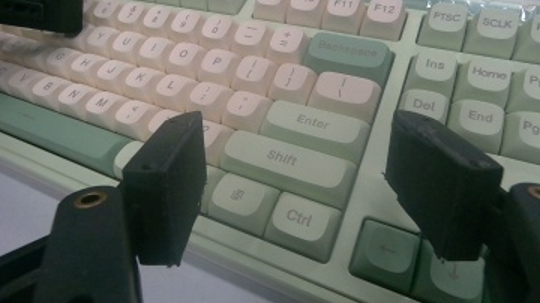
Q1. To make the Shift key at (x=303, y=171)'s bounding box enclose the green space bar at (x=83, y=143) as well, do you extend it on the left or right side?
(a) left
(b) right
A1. a

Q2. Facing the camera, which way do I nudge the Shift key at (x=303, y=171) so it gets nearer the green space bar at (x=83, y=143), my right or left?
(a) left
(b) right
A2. b

